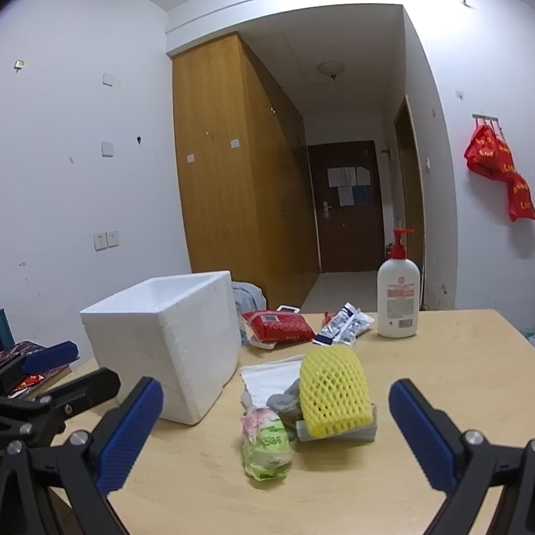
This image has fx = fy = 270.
To pick up the red pack at [270, 327], how wide is it across?
A: 39 millimeters
B: 26 millimeters
C: 59 millimeters
D: 17 millimeters
Answer:
C
Say the depth of the red pack at [270, 327].
A: 63 millimeters
B: 245 millimeters
C: 483 millimeters
D: 125 millimeters
Answer:
C
How much distance separates the camera from the white foam box at [172, 331]?
A: 946 millimeters
B: 632 millimeters
C: 283 millimeters
D: 423 millimeters
Answer:
C
how long is the red pack at [270, 327]
A: 32 millimeters
B: 114 millimeters
C: 61 millimeters
Answer:
B
